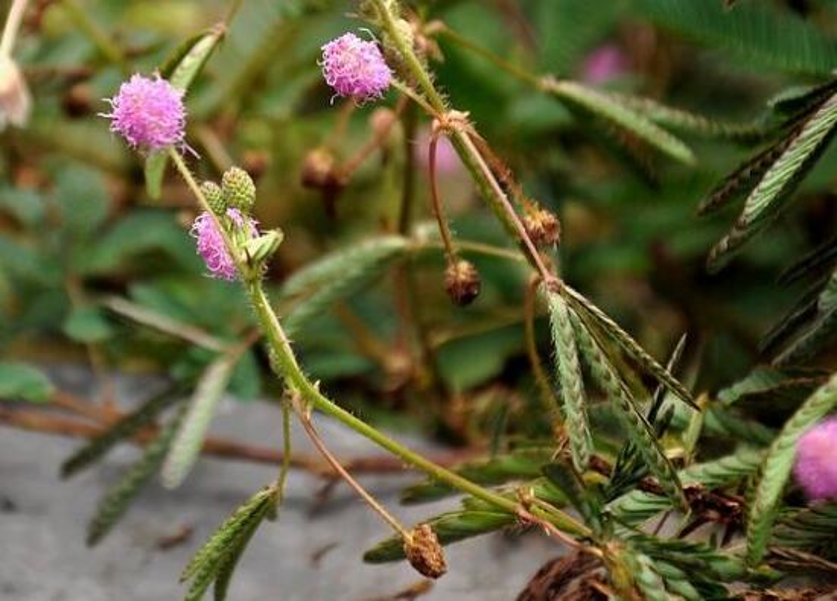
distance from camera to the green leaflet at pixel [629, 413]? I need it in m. 0.309 m
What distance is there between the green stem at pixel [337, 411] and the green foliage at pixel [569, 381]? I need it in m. 0.037 m
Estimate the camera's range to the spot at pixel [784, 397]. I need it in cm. 34.5 cm
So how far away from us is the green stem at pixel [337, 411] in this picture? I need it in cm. 31.1 cm
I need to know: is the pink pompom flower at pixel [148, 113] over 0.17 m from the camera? yes
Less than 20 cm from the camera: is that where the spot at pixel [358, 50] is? no
